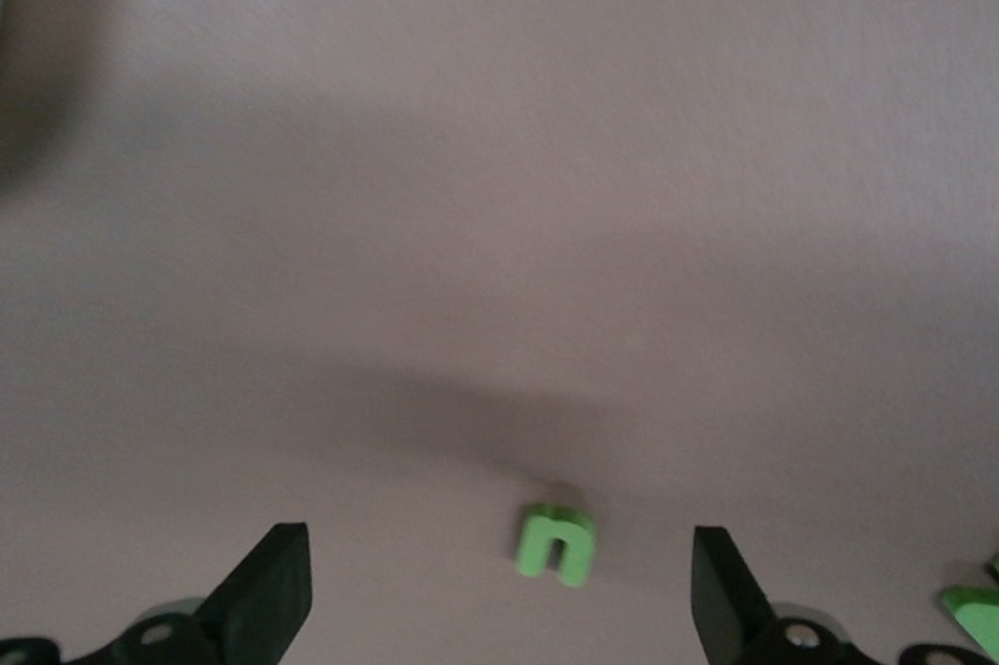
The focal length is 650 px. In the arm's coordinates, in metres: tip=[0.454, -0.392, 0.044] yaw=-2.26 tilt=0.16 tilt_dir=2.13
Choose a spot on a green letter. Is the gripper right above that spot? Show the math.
Green letter: at (548, 523)
Where the gripper would land: (518, 467)
Error right in the picture ~ 0.010 m
Error up in the picture ~ -0.017 m
Picture right, in the arm's axes = (cos(yaw), sin(yaw)) = (cos(-2.26), sin(-2.26)) = (-0.636, -0.772)
Picture up, in the arm's axes = (-sin(yaw), cos(yaw)) = (0.772, -0.636)
Move = error right * picture right + error up * picture up = 0.010 * (-0.636, -0.772) + (-0.017) * (0.772, -0.636) = (-0.019, 0.003) m
Goal = tip + move = (0.454, -0.392) + (-0.019, 0.003) = (0.435, -0.389) m
Distance to move = sqrt((-0.019)**2 + 0.003**2) = 0.019 m
Lined up (within 0.02 m)? 0.019 < 0.02, so yes
